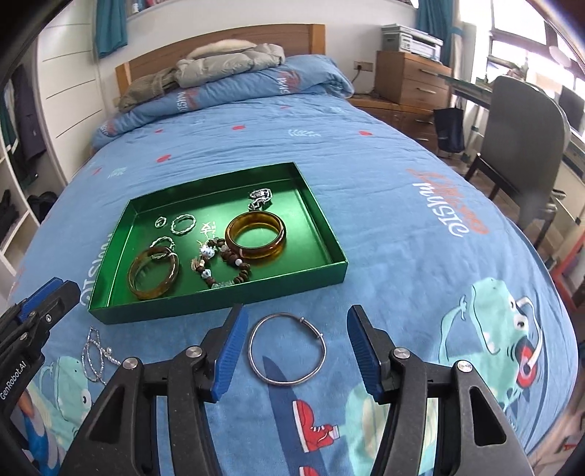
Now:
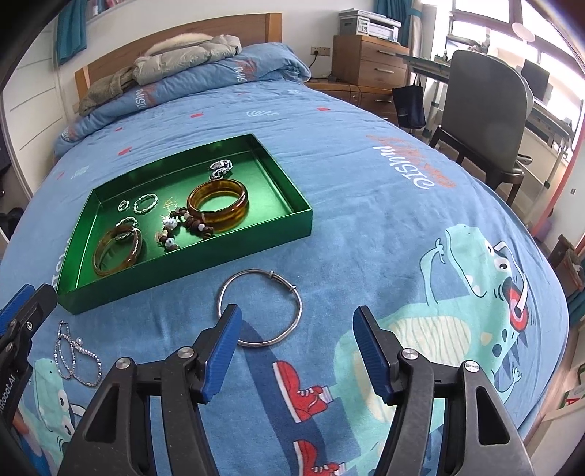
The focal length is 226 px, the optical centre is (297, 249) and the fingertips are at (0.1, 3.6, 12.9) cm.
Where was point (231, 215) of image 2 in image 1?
[268, 253]
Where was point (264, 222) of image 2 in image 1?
[300, 273]
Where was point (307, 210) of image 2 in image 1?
[342, 262]
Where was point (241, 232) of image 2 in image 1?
[277, 278]
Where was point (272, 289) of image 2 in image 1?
[301, 334]
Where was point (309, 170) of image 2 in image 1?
[347, 208]
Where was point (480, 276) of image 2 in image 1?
[497, 333]
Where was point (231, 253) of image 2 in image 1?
[265, 294]
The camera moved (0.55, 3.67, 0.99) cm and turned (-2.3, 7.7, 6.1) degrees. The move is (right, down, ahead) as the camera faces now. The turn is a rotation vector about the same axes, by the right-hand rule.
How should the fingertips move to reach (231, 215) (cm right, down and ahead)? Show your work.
In image 1: (268, 253)
Lens distortion: small
Corrected for the turn = (268, 253) rotated by (2.3, -7.7, -6.1) degrees = (237, 249)
Disparity in y = 249 − 215 = 34 px
Pixels from centre = 249 − 249 = 0 px
Depth = (focal length × move down − pixels from centre × move ahead) ÷ disparity = (226 × 3.67 − 0 × 0.99) ÷ 34 = (829.42 − 0) ÷ 34 = 829.42 ÷ 34 = 24.4 cm
Right of the camera ≈ -7.5 cm
Down from the camera ≈ -3.8 cm
From the fingertips = (right, down, depth) − fingertips = (-7.5, -3.8, 24.4) − (0.1, 3.6, 12.9) = (-7.6, -7.4, 11.5) cm
If I closed now, would that point be between the fingertips? no
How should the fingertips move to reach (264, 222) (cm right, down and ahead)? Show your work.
In image 1: (300, 273)
Lens distortion: small
Corrected for the turn = (300, 273) rotated by (2.3, -7.7, -6.1) degrees = (272, 265)
Disparity in y = 265 − 222 = 43 px
Pixels from centre = 265 − 249 = 16 px
Depth = (focal length × move down − pixels from centre × move ahead) ÷ disparity = (226 × 3.67 − 16 × 0.99) ÷ 43 = (829.42 − 15.84) ÷ 43 = 813.58 ÷ 43 = 18.9 cm
Right of the camera = (x − centre x) × depth ÷ focal length = (264 − 297) × 18.9 ÷ 226 = -2.8 cm
Down from the camera = (y − centre y) × depth ÷ focal length = (222 − 249) × 18.9 ÷ 226 = -2.3 cm
From the fingertips = (right, down, depth) − fingertips = (-2.8, -2.3, 18.9) − (0.1, 3.6, 12.9) = (-2.9, -5.9, 6.0) cm
If I closed now, would that point be between the fingertips? no
